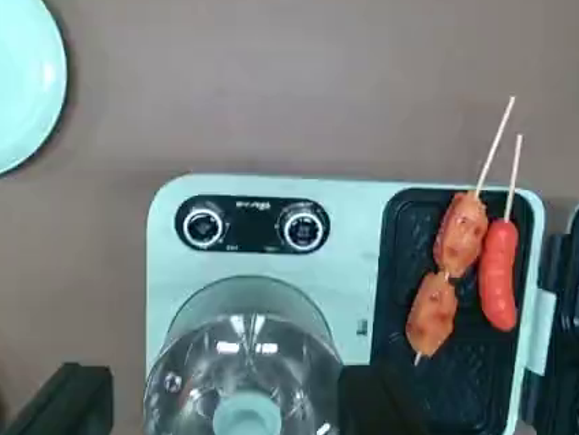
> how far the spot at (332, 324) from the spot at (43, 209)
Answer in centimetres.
29.7 cm
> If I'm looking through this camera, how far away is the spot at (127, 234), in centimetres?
51.0 cm
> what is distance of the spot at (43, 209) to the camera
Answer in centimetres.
49.9 cm
